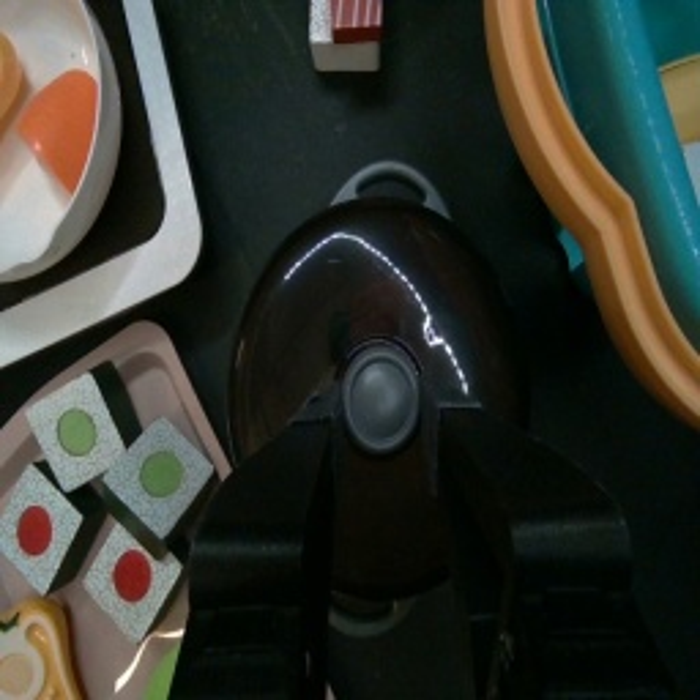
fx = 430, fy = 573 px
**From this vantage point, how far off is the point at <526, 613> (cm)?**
I'd say 7.0 cm.

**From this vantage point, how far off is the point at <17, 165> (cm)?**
I'd say 21.5 cm.

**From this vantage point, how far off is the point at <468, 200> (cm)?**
I'd say 23.0 cm.

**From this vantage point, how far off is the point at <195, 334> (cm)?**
I'd say 23.3 cm.

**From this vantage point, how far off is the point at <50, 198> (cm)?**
I'd say 21.3 cm.

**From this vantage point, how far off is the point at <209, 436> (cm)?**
I'd say 22.1 cm.

